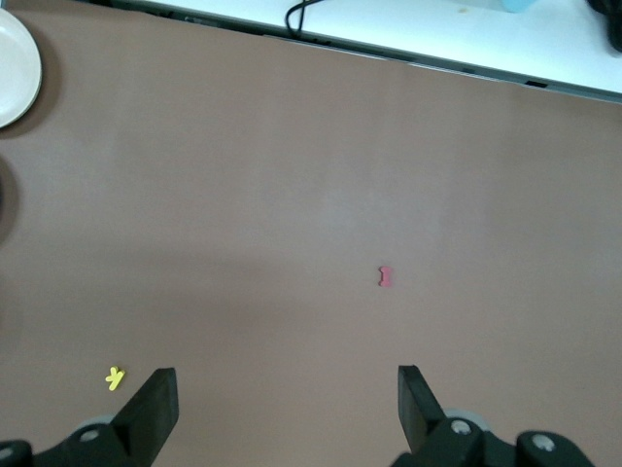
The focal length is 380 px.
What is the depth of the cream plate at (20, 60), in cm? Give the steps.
True size ≈ 14.4 cm
Opposite edges: (20, 22), (20, 116)
Apparent size = 116 - 22 = 94 px
Distance = focal length × true size / apparent size = 380 × 14.4 / 94 = 58.2 cm
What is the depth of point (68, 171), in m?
0.592
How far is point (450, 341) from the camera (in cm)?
61.9
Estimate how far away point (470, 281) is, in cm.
62.0
